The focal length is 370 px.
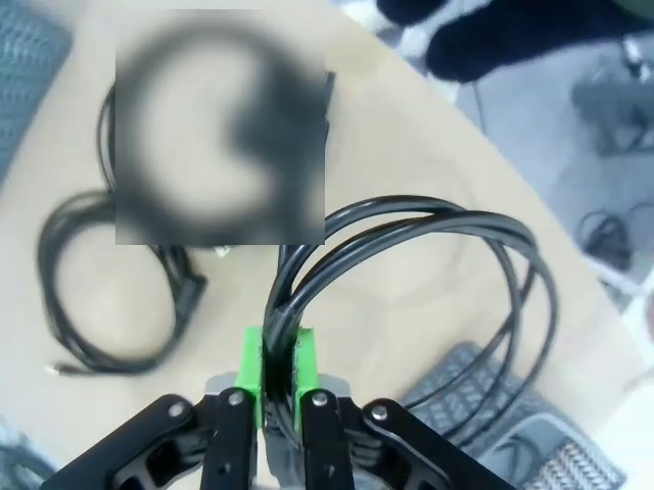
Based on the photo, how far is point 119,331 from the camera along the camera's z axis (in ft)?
0.972

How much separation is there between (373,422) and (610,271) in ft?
5.472

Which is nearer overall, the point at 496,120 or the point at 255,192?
the point at 255,192

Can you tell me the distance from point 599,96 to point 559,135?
22.3 cm

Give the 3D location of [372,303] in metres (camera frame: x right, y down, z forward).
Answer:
(0.038, 0.041, 0.308)

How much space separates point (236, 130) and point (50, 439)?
17.21 inches

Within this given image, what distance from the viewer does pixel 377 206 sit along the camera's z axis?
0.137 meters

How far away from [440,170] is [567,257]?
16.6cm

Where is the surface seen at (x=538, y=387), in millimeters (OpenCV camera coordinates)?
(243, 154, 363)

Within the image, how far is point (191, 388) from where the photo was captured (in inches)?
12.58

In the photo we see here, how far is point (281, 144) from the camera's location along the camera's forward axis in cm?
26.3

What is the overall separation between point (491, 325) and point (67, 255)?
39.2cm

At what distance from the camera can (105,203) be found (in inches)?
9.98

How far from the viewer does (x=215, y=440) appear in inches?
3.17

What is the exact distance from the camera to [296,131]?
0.260 m

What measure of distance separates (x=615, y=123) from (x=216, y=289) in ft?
5.188

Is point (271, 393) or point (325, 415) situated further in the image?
point (271, 393)

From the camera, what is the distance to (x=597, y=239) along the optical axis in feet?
4.112

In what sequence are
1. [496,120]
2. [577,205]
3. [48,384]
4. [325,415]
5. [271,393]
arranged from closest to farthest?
[325,415] → [271,393] → [48,384] → [496,120] → [577,205]

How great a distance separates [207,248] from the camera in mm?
282

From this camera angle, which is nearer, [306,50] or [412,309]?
[306,50]

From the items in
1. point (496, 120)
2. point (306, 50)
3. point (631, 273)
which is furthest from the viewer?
point (631, 273)

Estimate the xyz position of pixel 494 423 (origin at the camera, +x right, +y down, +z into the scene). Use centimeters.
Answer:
(11.8, 12.0, 22.8)
